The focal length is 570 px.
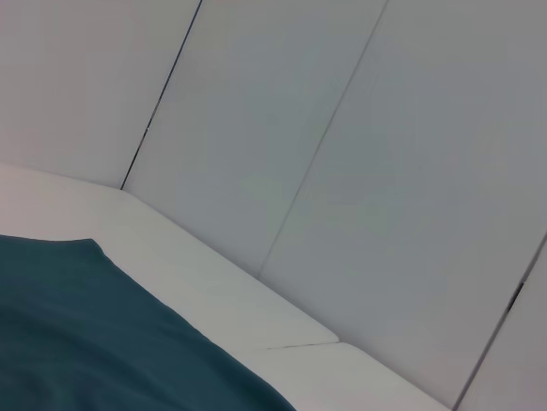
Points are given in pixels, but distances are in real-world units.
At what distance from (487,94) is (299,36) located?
36.4cm

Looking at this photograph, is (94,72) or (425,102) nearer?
(425,102)

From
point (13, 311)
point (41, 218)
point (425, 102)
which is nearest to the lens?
point (13, 311)

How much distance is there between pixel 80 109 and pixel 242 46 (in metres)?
0.33

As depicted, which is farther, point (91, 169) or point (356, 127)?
point (91, 169)

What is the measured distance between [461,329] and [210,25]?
759 mm

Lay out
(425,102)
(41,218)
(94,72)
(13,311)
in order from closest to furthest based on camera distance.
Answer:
1. (13,311)
2. (41,218)
3. (425,102)
4. (94,72)

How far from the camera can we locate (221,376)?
1.889 feet

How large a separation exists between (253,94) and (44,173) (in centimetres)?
41.4

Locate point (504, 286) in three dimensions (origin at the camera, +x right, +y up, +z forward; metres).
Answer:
(0.327, -0.115, 0.829)

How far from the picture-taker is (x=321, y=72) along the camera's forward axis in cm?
103.3

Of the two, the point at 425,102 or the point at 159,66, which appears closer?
the point at 425,102

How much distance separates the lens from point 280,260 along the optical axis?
101.9 cm

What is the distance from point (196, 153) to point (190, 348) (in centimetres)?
60.3

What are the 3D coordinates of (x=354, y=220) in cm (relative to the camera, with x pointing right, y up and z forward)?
(13.6, -2.5, 95.9)

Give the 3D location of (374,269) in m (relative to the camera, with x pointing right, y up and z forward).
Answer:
(0.163, -0.103, 0.929)

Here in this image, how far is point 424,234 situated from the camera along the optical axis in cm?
89.8

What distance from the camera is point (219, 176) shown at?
111.3cm

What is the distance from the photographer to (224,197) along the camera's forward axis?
1.10 meters

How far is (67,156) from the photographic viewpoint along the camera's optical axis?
3.558ft

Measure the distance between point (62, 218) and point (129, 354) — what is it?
1.236 feet

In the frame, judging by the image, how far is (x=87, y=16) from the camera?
3.305 ft

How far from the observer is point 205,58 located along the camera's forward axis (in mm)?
1173
